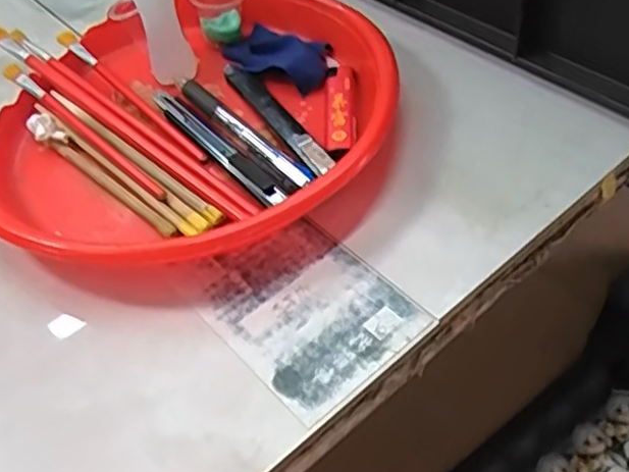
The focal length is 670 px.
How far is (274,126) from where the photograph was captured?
40.9 centimetres

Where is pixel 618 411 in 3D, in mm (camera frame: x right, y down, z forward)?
(240, 139, 525)

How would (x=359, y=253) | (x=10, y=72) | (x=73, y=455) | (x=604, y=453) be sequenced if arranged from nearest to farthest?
(x=73, y=455) < (x=359, y=253) < (x=10, y=72) < (x=604, y=453)

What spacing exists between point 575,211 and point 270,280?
168 mm

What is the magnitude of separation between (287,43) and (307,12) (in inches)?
0.95

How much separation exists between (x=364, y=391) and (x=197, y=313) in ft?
0.30

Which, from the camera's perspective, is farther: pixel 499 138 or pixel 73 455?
pixel 499 138

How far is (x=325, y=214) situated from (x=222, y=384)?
0.11m

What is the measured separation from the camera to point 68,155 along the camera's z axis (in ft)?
1.34

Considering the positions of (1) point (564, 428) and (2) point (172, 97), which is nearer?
(2) point (172, 97)

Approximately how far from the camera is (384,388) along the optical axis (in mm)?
312

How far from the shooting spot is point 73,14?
0.54 m

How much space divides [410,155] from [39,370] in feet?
0.75

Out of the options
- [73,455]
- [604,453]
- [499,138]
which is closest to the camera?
[73,455]

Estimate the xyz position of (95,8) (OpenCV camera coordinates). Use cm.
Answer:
(-17.7, -18.3, 54.7)

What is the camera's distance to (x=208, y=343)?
324 mm

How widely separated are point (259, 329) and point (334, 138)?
12.9cm

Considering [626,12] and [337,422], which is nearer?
[337,422]

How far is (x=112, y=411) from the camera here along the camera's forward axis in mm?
305

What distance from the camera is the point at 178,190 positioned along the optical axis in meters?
0.38

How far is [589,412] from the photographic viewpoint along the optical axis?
0.53 meters

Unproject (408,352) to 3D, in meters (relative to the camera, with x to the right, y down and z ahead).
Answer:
(0.044, 0.054, 0.312)

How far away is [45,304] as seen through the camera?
1.136 feet
